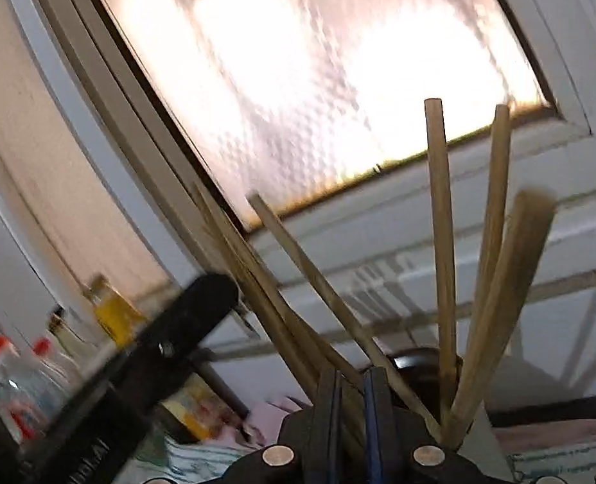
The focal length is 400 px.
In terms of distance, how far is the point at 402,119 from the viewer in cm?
28.5

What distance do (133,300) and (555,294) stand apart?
0.517m

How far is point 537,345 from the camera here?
0.694ft

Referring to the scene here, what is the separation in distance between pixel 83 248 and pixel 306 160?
0.374 m

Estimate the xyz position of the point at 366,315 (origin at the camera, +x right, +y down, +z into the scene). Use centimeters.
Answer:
(5.1, 5.5, 28.7)

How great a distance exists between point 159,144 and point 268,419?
0.288 metres

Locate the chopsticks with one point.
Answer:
(443, 255)

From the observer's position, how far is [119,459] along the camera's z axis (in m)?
0.091

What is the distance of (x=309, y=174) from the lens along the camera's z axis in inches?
13.91

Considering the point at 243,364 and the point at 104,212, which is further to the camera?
the point at 104,212

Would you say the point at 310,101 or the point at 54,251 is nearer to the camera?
the point at 310,101

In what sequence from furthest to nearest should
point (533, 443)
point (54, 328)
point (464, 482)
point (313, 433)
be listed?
point (54, 328)
point (533, 443)
point (313, 433)
point (464, 482)

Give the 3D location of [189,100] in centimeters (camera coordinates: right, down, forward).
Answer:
(-11.1, -14.2, 36.8)

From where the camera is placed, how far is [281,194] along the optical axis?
0.379m

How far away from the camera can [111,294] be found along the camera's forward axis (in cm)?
37.1

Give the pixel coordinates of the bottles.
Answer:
[13, 377]

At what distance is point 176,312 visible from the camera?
0.464ft

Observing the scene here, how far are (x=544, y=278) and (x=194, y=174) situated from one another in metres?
0.337

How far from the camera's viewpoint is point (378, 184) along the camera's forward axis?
30.8cm
